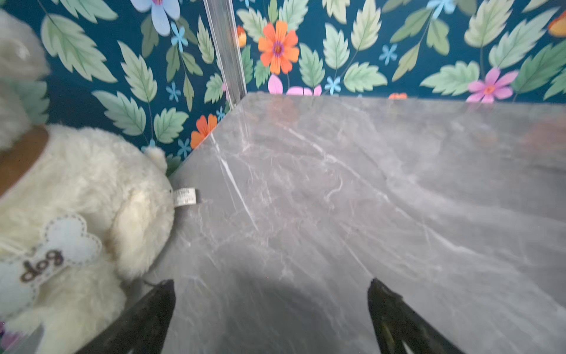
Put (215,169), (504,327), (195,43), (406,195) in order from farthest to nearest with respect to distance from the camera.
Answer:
(195,43) → (215,169) → (406,195) → (504,327)

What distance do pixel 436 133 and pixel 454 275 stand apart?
0.20 meters

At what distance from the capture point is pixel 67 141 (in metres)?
0.14

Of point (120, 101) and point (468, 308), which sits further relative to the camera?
point (120, 101)

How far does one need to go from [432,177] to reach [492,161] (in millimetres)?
80

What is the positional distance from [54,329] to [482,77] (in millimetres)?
584

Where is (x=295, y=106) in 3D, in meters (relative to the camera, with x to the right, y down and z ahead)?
(0.042, -0.130, 0.382)

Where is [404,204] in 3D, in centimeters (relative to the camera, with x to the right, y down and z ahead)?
(13.5, 2.6, 20.4)

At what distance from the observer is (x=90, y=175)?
0.461ft

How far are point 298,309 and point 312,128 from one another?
0.809 ft

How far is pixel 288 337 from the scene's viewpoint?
0.14 meters

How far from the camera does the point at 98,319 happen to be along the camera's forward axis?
13.8 centimetres

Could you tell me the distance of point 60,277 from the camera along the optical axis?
0.407 ft

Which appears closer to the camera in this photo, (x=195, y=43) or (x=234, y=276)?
(x=234, y=276)

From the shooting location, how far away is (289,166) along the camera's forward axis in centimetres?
26.3

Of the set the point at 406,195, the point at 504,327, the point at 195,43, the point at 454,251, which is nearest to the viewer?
the point at 504,327

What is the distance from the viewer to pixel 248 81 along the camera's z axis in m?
0.47

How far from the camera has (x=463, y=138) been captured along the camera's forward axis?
0.27m

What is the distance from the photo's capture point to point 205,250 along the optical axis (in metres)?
0.19

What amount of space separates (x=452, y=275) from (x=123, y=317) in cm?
21.3

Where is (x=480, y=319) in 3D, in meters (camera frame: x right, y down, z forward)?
(0.141, 0.090, 0.135)

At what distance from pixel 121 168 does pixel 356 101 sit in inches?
14.73
